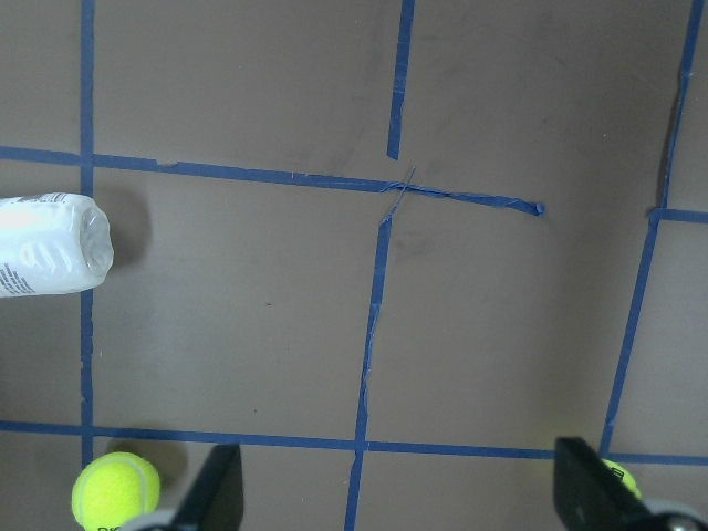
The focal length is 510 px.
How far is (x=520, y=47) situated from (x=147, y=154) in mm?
310

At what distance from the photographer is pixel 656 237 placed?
452 millimetres

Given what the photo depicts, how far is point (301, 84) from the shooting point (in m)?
0.406

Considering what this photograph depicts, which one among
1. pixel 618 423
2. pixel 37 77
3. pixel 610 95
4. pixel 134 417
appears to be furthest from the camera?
pixel 618 423

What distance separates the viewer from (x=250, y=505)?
0.477 metres

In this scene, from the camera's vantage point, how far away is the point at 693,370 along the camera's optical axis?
1.576 feet

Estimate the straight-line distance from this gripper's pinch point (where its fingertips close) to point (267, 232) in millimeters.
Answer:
294

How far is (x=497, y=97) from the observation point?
41.8 cm

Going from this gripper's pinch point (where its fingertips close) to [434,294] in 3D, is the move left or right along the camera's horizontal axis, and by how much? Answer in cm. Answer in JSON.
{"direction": "right", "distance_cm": 5.7}

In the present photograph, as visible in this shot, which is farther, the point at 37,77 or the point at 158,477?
the point at 158,477

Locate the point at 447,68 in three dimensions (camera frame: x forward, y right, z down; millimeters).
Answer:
(411, 74, -160)

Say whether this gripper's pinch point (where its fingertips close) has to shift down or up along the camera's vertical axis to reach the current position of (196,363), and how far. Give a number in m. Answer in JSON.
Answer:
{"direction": "down", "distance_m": 0.026}

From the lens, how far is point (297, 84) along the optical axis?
15.97 inches

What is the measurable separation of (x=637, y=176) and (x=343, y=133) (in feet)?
0.836

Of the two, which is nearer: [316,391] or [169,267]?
[169,267]

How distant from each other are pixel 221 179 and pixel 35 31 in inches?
6.83

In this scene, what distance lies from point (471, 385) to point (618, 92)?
0.280 metres

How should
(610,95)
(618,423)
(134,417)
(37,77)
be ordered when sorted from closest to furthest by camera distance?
(37,77) → (610,95) → (134,417) → (618,423)

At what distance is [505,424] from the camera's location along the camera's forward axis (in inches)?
18.83

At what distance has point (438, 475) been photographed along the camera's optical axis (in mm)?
484

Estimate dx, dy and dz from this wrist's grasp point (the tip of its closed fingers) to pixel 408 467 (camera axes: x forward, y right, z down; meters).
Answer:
(0.320, 0.038, 0.129)

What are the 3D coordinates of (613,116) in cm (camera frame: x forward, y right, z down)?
(42.8, 21.5, -12.6)

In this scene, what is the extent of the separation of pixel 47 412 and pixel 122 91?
28.1 cm

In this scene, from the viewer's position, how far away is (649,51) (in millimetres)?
419

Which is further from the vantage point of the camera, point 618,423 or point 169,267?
point 618,423

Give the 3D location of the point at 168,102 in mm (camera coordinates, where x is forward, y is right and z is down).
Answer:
(402, -146, -129)

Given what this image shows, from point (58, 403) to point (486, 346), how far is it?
379 millimetres
